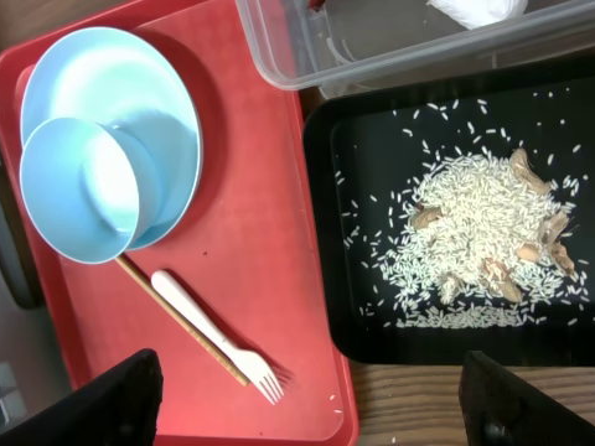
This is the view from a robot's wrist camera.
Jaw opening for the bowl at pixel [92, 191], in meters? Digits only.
0.120
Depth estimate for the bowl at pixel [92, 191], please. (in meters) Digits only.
0.370
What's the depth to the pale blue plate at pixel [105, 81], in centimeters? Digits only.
34.2
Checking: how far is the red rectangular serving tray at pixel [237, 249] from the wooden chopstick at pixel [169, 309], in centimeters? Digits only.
9.1
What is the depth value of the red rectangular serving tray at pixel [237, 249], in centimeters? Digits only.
34.2
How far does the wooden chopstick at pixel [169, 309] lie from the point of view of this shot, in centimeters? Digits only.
36.7
